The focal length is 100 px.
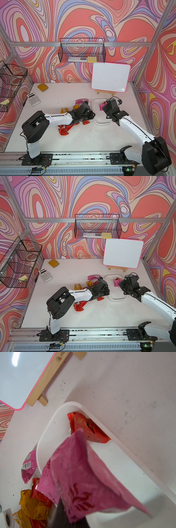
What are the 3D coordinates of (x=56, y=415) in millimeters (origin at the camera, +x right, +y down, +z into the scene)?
(-67, -48, 199)

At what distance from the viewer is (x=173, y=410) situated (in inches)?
6.71

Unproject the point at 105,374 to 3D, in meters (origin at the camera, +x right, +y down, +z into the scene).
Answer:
(0.035, -0.131, 0.221)

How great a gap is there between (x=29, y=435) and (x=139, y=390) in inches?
14.14

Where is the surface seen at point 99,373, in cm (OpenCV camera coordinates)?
(2.4, -13.9, 22.6)

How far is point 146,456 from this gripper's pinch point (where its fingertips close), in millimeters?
145

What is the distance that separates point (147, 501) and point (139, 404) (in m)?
0.154

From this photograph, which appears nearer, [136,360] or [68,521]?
[68,521]

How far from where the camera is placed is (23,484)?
360 mm

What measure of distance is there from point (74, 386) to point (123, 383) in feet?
0.391

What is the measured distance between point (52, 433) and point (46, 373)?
13.5cm

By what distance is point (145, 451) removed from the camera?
0.604ft

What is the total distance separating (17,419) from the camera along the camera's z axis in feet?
1.315

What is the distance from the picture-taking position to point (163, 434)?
0.175 metres

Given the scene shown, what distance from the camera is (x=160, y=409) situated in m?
0.178

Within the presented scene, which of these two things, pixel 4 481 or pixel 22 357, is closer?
pixel 22 357

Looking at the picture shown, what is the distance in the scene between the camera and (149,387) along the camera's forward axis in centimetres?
18.5

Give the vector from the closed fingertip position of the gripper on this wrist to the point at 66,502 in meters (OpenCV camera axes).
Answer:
(0.000, -0.011, -0.028)

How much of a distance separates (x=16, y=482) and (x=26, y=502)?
18.8 centimetres

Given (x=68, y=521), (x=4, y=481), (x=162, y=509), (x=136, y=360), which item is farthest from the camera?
(x=4, y=481)

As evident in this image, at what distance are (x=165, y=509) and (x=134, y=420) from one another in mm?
136

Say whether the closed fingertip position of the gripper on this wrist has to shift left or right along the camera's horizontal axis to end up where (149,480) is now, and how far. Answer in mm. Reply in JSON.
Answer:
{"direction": "right", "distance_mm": 113}

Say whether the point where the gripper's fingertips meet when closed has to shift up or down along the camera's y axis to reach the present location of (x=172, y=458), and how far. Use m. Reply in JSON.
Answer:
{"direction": "up", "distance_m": 0.025}

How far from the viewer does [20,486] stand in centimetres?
37.1

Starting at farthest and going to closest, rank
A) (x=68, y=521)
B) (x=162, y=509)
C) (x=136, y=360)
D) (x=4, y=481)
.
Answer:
(x=4, y=481), (x=136, y=360), (x=162, y=509), (x=68, y=521)

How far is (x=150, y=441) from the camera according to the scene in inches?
7.16
